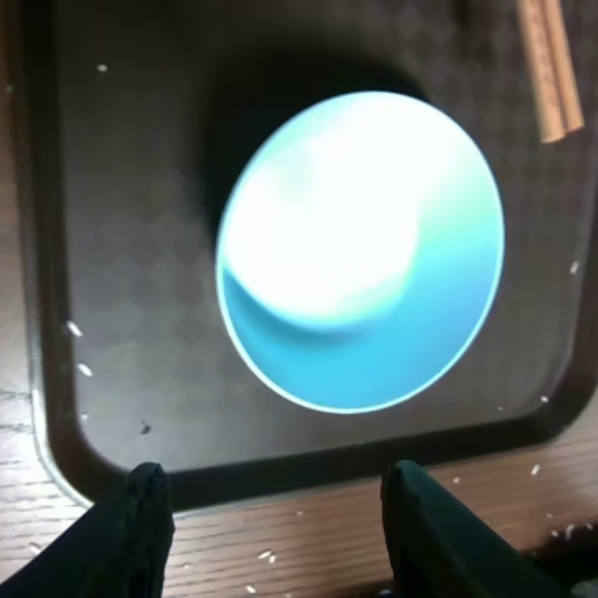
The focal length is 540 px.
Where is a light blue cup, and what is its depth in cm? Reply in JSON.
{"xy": [354, 362], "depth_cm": 23.8}
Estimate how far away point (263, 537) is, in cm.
27.1
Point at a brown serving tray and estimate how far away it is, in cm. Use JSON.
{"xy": [161, 83], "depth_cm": 20.6}
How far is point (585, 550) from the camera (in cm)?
36.1
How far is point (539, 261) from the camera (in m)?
0.290
